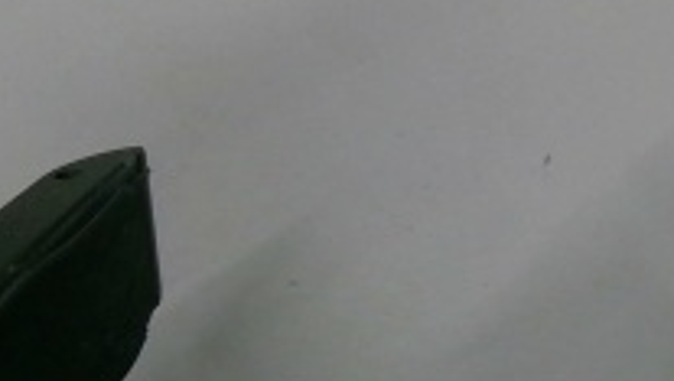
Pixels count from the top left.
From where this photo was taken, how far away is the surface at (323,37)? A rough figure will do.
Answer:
~14 centimeters
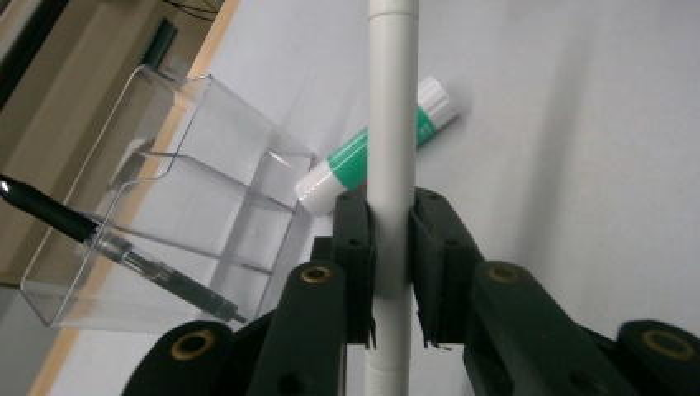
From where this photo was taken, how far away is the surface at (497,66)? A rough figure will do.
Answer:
~19 centimeters
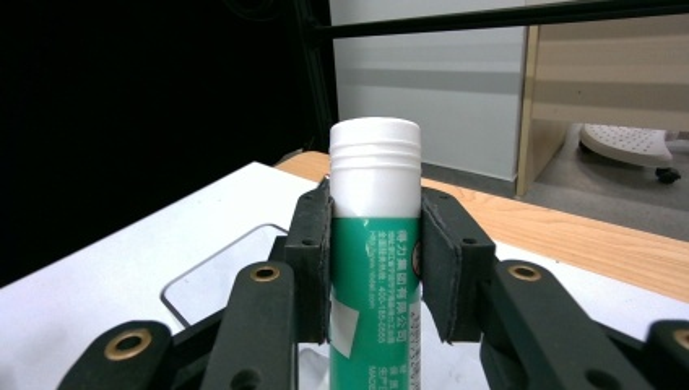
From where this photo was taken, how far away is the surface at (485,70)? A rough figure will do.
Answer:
~123 centimeters
